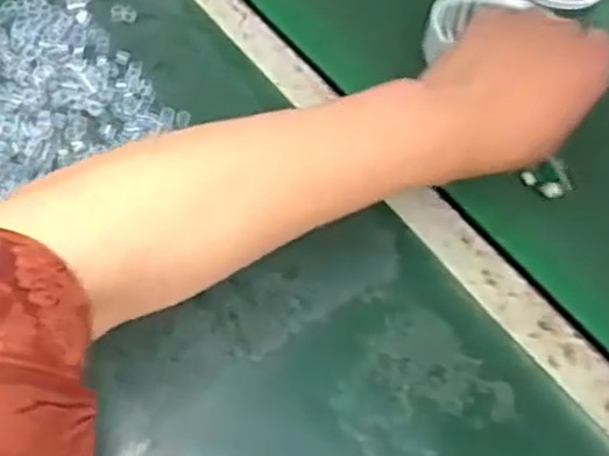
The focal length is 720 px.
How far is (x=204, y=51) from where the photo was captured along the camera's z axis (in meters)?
0.479

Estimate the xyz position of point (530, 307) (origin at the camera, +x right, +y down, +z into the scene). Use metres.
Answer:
(0.122, 0.044, 0.451)

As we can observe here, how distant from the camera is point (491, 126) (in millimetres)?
395

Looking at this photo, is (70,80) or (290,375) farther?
(70,80)

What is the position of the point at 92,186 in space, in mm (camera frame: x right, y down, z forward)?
(-84, -16, 276)

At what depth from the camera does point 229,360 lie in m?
0.397

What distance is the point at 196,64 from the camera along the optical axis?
0.472 meters

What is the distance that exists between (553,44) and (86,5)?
0.288m

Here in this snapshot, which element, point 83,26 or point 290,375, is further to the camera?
point 83,26

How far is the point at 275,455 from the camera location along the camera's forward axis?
15.01 inches

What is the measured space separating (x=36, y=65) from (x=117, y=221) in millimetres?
224

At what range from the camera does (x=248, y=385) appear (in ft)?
1.293

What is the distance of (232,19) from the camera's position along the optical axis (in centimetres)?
50.0

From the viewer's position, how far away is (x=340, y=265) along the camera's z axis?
0.437 metres

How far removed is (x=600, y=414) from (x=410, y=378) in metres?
0.100

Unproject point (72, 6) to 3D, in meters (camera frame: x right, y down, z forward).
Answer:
(-0.159, -0.153, 0.472)

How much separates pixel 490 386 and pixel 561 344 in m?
0.051

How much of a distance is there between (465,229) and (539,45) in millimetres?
116

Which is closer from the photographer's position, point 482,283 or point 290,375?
point 290,375

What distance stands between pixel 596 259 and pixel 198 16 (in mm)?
409

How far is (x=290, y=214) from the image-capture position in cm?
33.7
